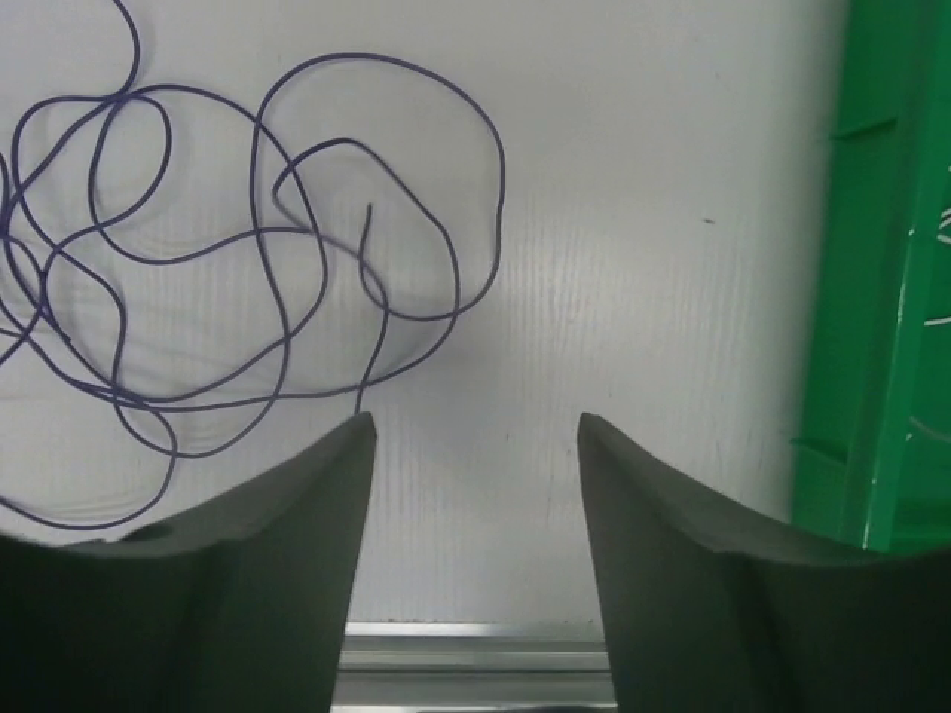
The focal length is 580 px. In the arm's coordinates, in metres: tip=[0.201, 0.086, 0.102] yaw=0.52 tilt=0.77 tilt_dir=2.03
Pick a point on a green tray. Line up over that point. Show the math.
Green tray: pixel (872, 467)
Spot straight below the gripper: (465, 369)
Gap right in the image: about 0.139 m
Gap up in the image: about -0.028 m
Image right, in the arm's axes = (cos(yaw), sin(yaw)) = (cos(0.52), sin(0.52)) = (0.868, 0.497)
Image up, in the arm's axes = (-sin(yaw), cos(yaw)) = (-0.497, 0.868)
Move = gap right * image right + gap up * image up = 0.139 * (0.868, 0.497) + (-0.028) * (-0.497, 0.868) = (0.135, 0.045) m
New position = tip + move = (0.201, 0.086) + (0.135, 0.045) = (0.336, 0.131) m
Length of the move = sqrt(0.135^2 + 0.045^2) = 0.142 m
Lined up already (within 0.02 m)? 0.142 >= 0.02, so no
